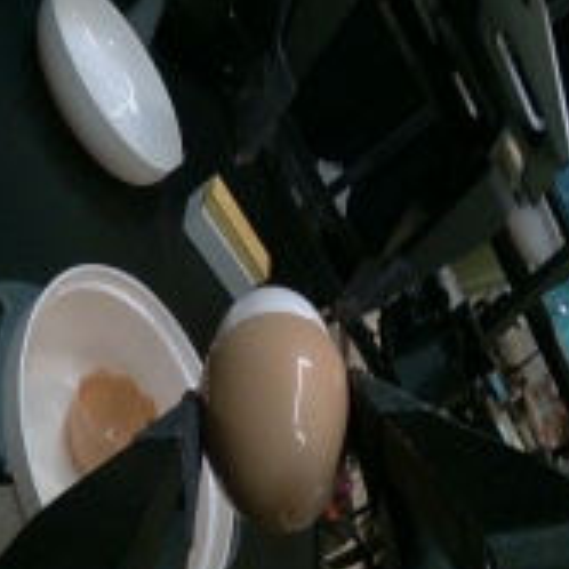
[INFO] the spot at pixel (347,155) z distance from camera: 85.1 cm
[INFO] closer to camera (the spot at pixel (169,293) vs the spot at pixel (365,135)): the spot at pixel (169,293)
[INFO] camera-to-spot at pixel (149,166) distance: 36.2 cm
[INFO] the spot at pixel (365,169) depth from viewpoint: 83.6 cm
